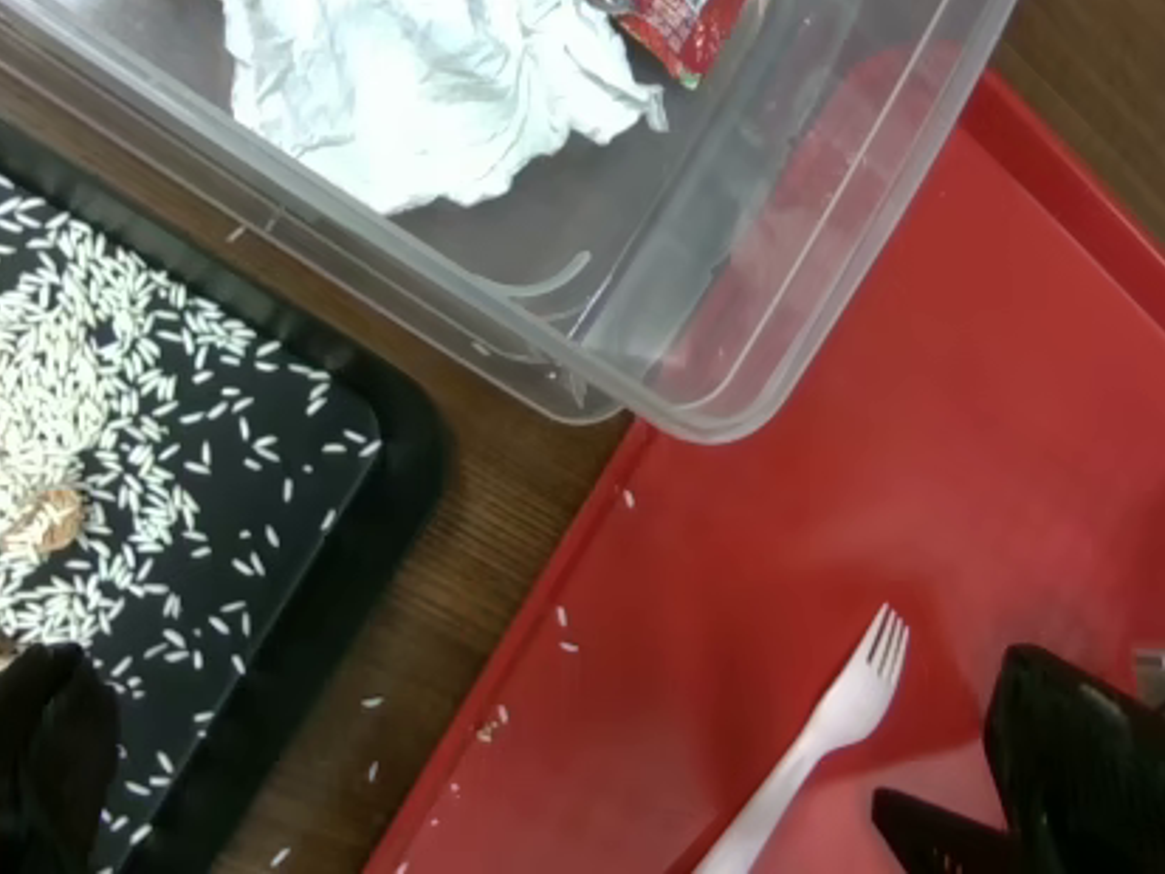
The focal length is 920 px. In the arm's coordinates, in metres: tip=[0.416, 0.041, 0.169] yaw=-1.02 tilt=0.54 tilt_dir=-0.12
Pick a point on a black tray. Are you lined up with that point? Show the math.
Black tray: pixel (354, 517)
Where the gripper would land: (331, 460)
Gap right in the image ≈ 0.007 m
Gap up in the image ≈ -0.017 m
Image right, in the arm's axes = (cos(yaw), sin(yaw)) = (cos(-1.02), sin(-1.02)) = (0.523, -0.852)
Image up, in the arm's axes = (-sin(yaw), cos(yaw)) = (0.852, 0.523)
Move = gap right * image right + gap up * image up = 0.007 * (0.523, -0.852) + (-0.017) * (0.852, 0.523) = (-0.011, -0.015) m
Target = tip + move = (0.416, 0.041) + (-0.011, -0.015) = (0.405, 0.026) m
Distance to move = sqrt((-0.011)^2 + (-0.015)^2) = 0.019 m
Lined up (within 0.02 m)? 0.019 < 0.02, so yes
